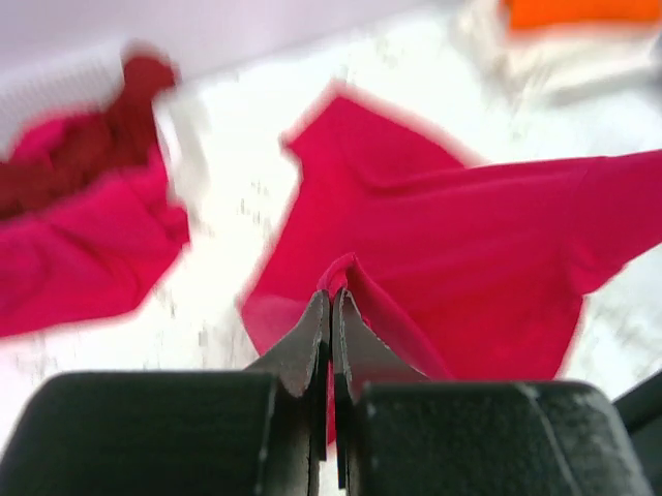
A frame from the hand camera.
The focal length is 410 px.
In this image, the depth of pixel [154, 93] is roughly 51.5 cm.
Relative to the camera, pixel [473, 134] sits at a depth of 63.2 cm.
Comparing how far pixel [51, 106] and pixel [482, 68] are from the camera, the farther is pixel [482, 68].
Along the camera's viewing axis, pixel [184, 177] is 59.4 cm out.
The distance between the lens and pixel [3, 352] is 47.6 cm.
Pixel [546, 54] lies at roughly 61.0 cm from the camera.
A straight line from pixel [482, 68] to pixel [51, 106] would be 68.8 cm long.
